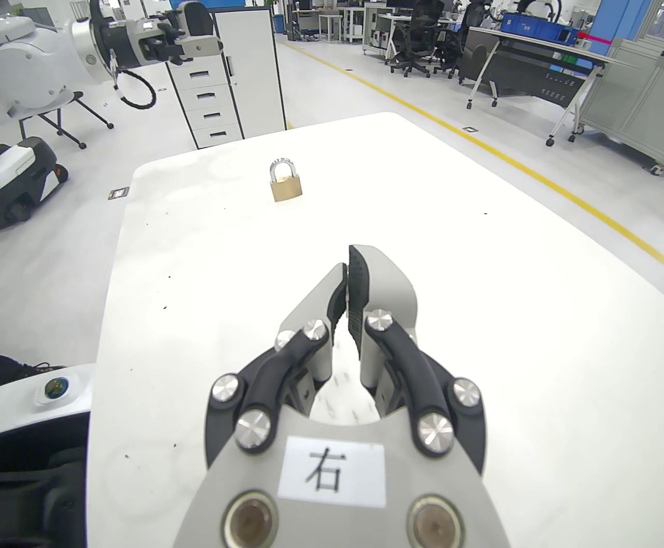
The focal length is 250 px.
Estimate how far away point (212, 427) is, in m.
0.061
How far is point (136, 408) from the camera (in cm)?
20.1
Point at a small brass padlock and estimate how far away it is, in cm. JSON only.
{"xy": [284, 187], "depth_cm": 37.8}
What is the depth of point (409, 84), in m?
3.296
